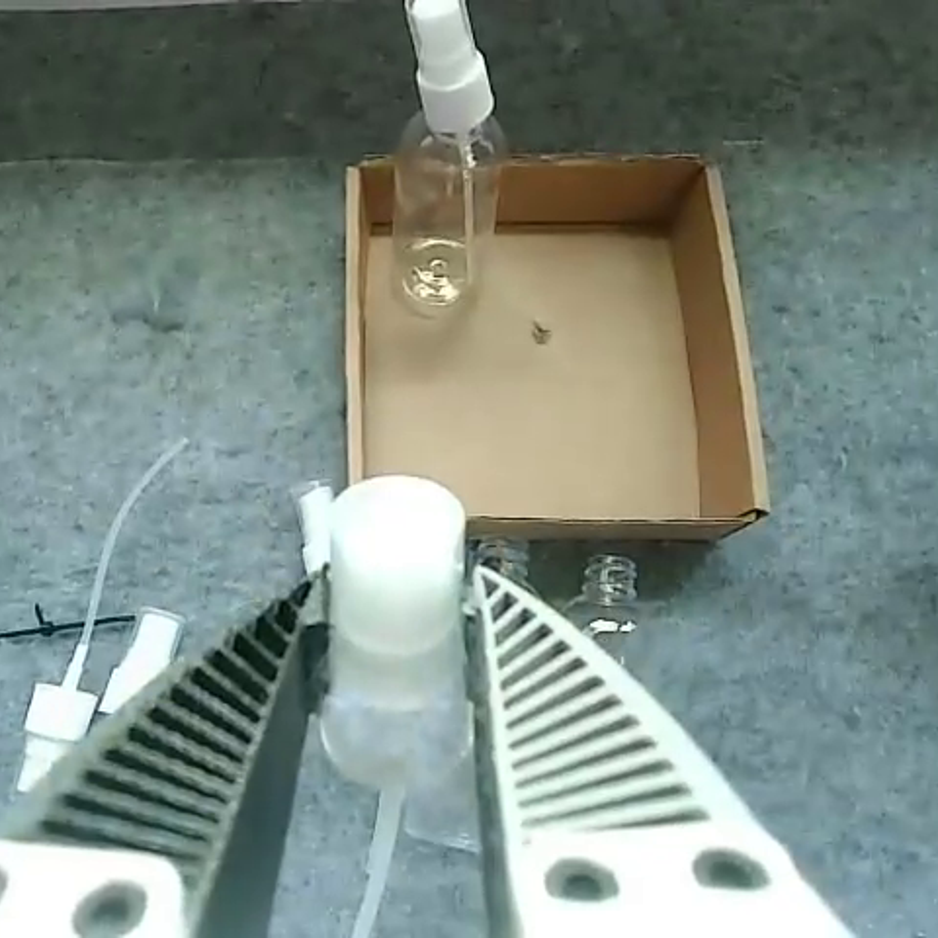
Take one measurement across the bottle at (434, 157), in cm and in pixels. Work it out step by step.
Real size ≈ 3.9 cm
Edges: (395, 156), (503, 160)
Apparent size = √((503 - 395)² + (160 - 156)²) = 108 px
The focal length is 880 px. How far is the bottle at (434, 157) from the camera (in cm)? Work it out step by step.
Distance from the camera = focal length · real size / apparent size = 880 · 3.9 / 108 = 31.8 cm
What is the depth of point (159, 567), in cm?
35.8
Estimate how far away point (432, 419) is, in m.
0.377
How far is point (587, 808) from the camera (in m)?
0.085
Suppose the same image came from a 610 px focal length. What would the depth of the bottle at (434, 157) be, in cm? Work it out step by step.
Distance from the camera = focal length · real size / apparent size = 610 · 3.9 / 108 = 22.0 cm
